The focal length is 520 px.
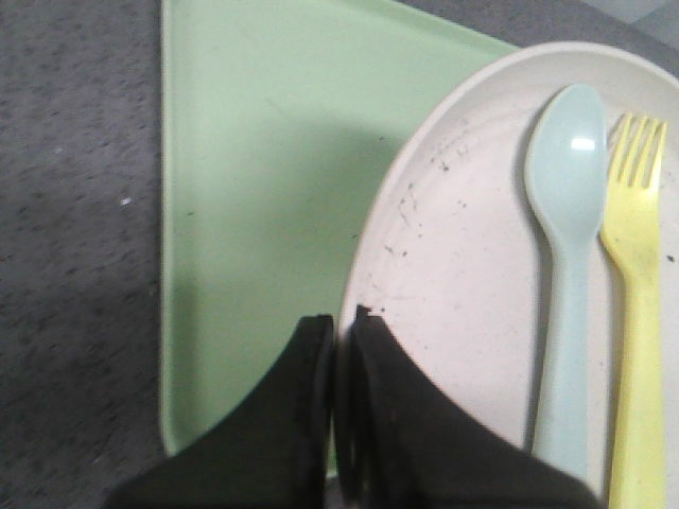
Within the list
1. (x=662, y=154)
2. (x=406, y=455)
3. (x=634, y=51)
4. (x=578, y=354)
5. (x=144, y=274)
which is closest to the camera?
(x=406, y=455)

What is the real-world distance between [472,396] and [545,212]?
62mm

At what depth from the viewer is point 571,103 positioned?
0.169 metres

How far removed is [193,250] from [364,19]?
202 millimetres

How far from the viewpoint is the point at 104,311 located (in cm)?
20.9

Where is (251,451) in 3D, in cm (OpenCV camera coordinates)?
(-1.1, 2.7, 6.5)

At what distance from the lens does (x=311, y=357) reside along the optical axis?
9.6cm

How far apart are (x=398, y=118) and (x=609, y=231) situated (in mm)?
179

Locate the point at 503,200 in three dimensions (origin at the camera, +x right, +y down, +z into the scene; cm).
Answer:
(5.1, -0.9, 16.3)

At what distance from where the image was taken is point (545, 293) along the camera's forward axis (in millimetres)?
167

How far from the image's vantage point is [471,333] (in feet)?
0.495

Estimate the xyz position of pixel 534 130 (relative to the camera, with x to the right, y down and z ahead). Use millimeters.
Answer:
(62, -32, 168)

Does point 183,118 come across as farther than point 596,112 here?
Yes

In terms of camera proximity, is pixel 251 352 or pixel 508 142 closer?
pixel 508 142

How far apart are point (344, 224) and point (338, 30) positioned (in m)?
0.130

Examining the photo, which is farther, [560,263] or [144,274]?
[144,274]

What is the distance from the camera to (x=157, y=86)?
252 millimetres

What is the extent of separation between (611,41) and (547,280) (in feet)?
1.628

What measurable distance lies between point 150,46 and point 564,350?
228mm

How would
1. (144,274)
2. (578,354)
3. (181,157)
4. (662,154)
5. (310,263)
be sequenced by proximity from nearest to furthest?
(578,354)
(662,154)
(144,274)
(181,157)
(310,263)

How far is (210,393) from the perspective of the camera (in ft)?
0.722

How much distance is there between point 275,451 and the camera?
0.065 m

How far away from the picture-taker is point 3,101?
0.212 metres
